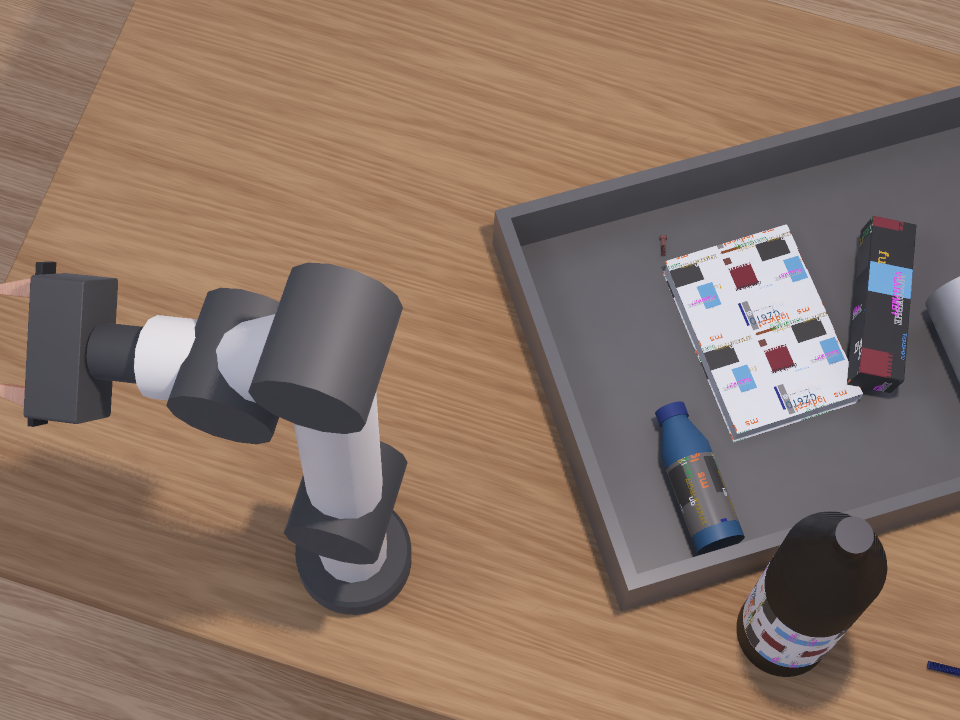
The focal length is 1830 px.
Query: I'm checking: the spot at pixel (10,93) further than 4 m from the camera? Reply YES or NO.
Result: NO
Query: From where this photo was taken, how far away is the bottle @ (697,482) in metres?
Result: 1.71 m
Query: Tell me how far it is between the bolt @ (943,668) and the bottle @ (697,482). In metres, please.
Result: 0.28 m
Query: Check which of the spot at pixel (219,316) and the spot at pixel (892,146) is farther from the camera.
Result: the spot at pixel (892,146)
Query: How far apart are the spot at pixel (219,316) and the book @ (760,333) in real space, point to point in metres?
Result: 0.66 m
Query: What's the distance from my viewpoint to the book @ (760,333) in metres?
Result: 1.80 m
